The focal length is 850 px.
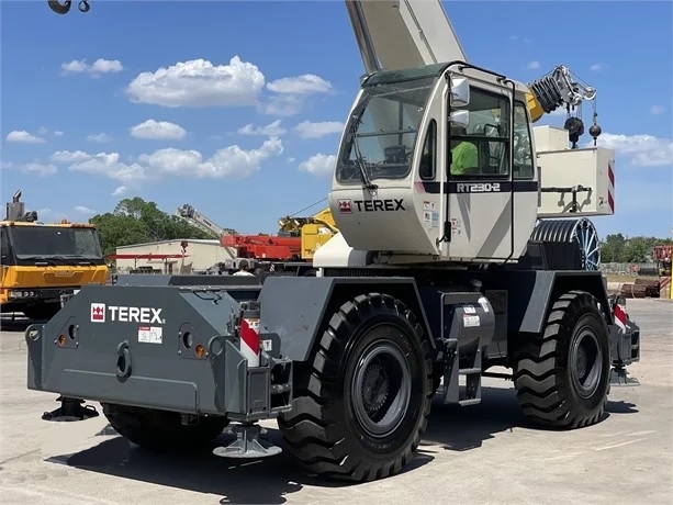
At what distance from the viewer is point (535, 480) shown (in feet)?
21.7

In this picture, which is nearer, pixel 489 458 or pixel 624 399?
pixel 489 458

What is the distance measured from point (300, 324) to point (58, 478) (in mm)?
2318

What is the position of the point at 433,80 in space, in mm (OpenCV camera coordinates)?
(881, -1567, 7773)

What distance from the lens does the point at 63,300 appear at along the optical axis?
22.9 feet

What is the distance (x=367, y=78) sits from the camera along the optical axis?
27.3 ft

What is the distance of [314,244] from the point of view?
22.2 m

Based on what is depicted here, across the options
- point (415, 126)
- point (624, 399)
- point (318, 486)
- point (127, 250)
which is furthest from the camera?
point (127, 250)

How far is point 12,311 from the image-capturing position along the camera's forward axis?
21.1 m

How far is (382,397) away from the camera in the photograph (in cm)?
687

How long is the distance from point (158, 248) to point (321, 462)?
177 feet

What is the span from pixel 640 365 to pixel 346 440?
31.8ft

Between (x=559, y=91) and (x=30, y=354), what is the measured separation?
943cm

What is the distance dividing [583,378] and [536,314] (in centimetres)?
114

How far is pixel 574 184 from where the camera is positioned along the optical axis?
994cm

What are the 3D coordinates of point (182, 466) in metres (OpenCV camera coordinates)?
(-1.28, 1.78, 7.12)

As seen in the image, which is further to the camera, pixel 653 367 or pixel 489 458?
pixel 653 367

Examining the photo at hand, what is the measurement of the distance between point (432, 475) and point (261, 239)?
20.8 meters

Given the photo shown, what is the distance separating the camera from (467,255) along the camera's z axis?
26.4ft

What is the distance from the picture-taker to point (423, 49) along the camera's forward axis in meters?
8.75

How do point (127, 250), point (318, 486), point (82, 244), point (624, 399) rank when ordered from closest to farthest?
point (318, 486) < point (624, 399) < point (82, 244) < point (127, 250)

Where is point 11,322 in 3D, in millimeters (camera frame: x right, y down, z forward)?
(-8893, 1908, 23334)

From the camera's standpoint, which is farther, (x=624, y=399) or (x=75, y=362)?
(x=624, y=399)
